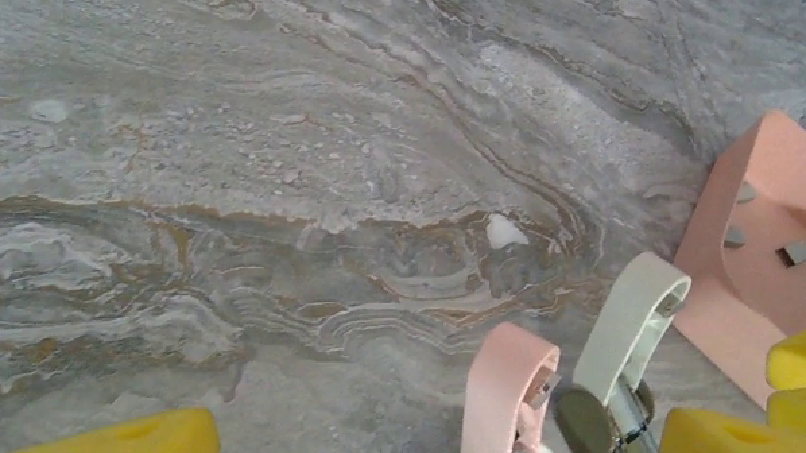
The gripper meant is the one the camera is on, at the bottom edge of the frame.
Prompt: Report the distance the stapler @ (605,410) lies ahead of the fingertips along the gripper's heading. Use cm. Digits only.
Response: 7.3

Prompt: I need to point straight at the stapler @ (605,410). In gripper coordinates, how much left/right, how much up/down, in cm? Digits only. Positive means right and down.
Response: 5.9, 6.2

